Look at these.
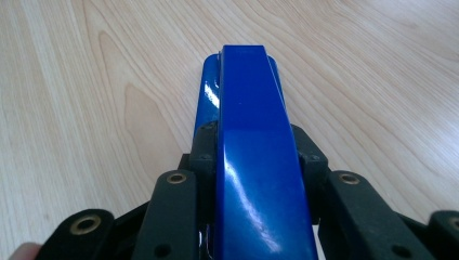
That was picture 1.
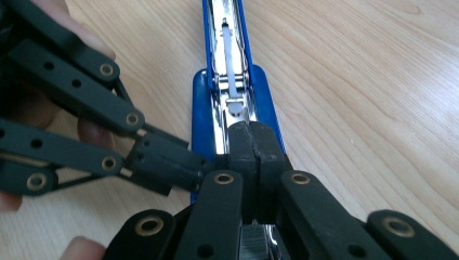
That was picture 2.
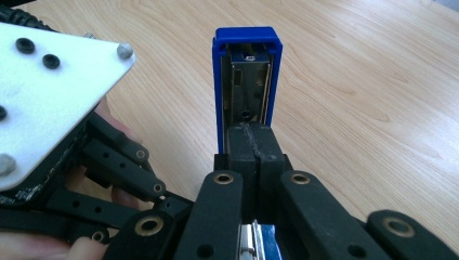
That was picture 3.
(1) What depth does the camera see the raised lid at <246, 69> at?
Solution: Approximately 91 mm.
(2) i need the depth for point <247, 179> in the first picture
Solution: Approximately 70 mm.
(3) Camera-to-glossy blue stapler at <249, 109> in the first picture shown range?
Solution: Approximately 89 mm.
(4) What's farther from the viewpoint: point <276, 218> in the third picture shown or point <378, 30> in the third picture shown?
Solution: Point <378, 30> in the third picture shown.
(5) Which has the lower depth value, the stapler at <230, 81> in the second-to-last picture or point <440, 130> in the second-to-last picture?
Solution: The stapler at <230, 81> in the second-to-last picture.
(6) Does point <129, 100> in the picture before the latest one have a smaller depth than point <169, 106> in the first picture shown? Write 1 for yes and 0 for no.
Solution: 1
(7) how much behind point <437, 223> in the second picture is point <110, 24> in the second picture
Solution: Approximately 60 mm.
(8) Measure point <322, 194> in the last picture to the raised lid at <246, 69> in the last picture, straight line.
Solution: Approximately 53 mm.
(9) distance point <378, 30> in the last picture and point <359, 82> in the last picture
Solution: Approximately 107 mm.
